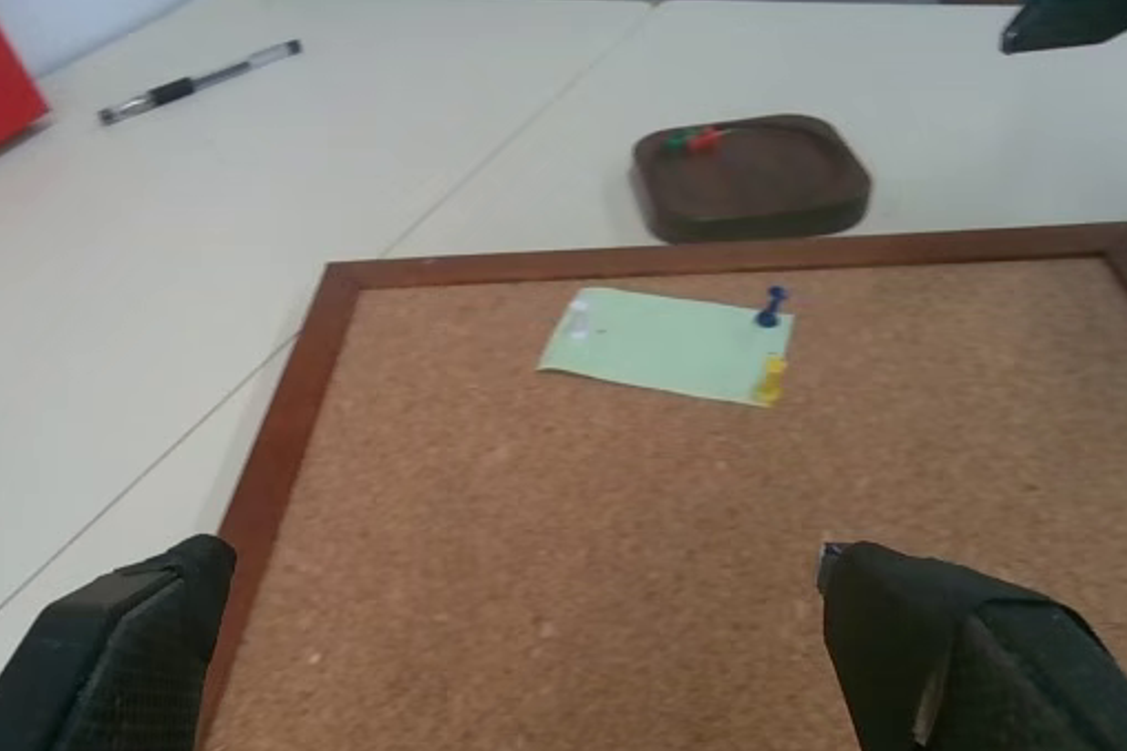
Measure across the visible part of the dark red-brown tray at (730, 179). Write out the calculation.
True span ≈ 9.0 cm
Edge pixels: (639, 184), (867, 172)
Apparent span = √((867 - 639)² + (184 - 172)²) = 228 px
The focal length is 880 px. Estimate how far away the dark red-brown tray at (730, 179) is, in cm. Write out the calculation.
Distance = focal length · true span / apparent span = 880 · 9.0 / 228 = 34.7 cm
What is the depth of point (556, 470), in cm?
25.6
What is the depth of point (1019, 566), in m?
0.212
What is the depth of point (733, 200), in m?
0.349
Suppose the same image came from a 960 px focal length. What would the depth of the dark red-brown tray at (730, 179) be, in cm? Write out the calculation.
Distance = focal length · true span / apparent span = 960 · 9.0 / 228 = 37.9 cm
